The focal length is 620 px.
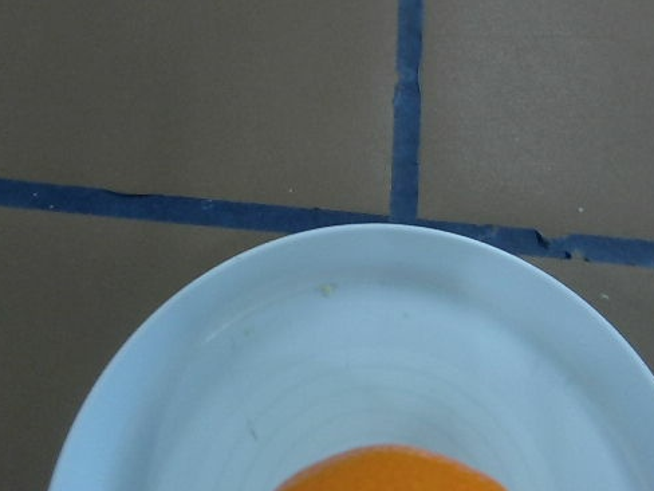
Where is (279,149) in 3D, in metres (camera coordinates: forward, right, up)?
(0.223, -0.017, 0.034)

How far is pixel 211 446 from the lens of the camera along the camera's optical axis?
19.2 cm

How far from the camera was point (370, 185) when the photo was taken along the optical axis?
220 mm

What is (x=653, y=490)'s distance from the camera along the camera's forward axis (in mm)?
187

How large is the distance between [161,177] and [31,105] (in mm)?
56

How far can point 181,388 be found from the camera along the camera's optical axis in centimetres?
19.3

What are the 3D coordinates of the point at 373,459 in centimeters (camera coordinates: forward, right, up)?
(15.9, 1.2, -5.5)

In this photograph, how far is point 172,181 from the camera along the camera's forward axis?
0.22 meters

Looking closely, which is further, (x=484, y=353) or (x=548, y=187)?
(x=548, y=187)

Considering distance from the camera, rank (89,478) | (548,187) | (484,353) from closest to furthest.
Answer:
(89,478) < (484,353) < (548,187)

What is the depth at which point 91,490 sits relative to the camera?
0.18m

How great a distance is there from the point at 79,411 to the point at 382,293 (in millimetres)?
104

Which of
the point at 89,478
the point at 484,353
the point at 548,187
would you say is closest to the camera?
the point at 89,478

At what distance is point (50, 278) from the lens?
0.21m

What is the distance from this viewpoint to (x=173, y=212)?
216mm

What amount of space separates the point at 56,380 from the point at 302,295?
0.274ft

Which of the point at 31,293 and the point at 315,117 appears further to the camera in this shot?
the point at 315,117

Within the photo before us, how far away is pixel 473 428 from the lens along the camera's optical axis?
195 millimetres

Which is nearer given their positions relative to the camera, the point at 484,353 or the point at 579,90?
the point at 484,353

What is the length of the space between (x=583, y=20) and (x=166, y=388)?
205 millimetres

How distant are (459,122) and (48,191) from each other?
14.8 cm

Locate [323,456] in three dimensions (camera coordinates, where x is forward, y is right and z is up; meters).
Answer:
(0.192, -0.001, -0.066)

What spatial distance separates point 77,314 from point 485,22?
184 mm
